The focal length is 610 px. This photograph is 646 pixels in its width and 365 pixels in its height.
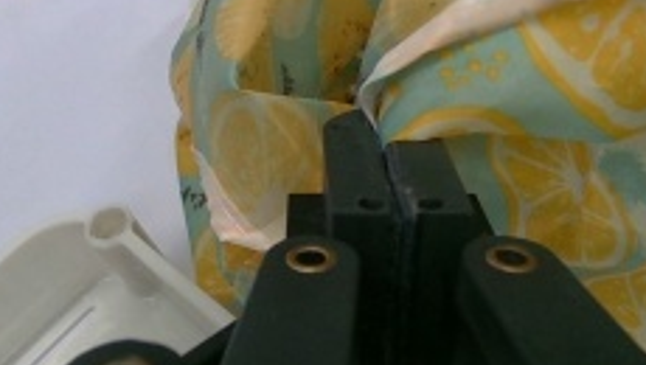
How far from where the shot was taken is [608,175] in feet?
0.457

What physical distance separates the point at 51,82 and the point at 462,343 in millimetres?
284

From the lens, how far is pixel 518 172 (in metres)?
0.131

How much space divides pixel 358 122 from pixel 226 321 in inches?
3.35

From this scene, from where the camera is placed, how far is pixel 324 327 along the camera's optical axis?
6.3 centimetres

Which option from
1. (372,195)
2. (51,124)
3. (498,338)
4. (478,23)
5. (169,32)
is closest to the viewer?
(498,338)

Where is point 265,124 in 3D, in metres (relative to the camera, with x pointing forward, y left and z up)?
(0.126, 0.012, 0.012)

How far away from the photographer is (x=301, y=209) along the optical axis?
9.5cm

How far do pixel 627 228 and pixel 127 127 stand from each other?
21.2 centimetres

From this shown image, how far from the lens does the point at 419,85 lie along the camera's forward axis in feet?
0.391

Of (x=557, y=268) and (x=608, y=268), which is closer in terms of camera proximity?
(x=557, y=268)

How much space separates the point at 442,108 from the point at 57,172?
0.210m

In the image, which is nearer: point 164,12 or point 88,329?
point 88,329

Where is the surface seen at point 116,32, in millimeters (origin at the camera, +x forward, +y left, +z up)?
(320, 111, 81)

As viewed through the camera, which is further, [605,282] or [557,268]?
[605,282]

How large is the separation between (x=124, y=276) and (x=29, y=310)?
0.035 m

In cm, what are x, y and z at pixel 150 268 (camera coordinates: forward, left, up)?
(19.0, 5.3, -2.6)

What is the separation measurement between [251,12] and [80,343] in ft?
0.474

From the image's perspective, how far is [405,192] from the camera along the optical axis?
3.37 inches

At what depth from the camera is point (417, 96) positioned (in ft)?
0.390

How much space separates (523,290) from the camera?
0.223 feet

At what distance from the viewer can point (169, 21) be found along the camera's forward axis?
1.042 ft

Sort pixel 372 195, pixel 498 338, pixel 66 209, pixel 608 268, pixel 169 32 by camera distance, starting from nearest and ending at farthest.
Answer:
pixel 498 338 < pixel 372 195 < pixel 608 268 < pixel 66 209 < pixel 169 32
